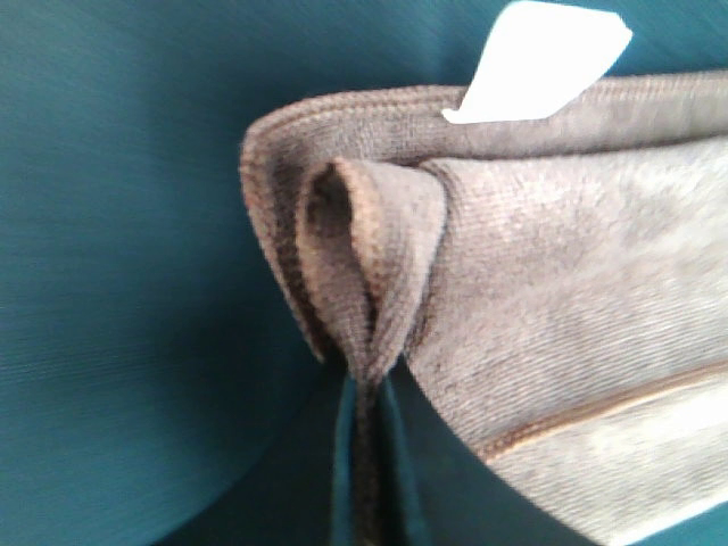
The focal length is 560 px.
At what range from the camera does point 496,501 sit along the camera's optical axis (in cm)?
6.8

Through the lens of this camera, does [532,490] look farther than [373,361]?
Yes

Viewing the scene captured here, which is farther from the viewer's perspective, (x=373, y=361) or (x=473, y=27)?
(x=473, y=27)

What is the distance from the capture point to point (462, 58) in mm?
161

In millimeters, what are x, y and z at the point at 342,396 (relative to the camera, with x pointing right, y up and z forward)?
(-3, -25, 96)

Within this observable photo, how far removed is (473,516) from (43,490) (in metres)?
0.13

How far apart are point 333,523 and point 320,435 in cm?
2.2

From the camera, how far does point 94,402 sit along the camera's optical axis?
15.0cm

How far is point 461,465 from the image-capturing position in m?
0.08

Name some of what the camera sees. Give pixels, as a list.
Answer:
- tag (537, 59)

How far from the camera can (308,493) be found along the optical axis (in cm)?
6.9

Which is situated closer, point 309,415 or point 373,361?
point 309,415

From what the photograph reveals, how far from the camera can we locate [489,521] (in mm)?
63

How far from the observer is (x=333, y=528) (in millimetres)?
61

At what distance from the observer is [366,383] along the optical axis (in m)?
0.11

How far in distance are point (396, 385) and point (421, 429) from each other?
1.5cm

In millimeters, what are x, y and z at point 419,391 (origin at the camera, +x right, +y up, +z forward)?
(10, -25, 98)

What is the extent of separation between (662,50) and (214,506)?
0.18 meters
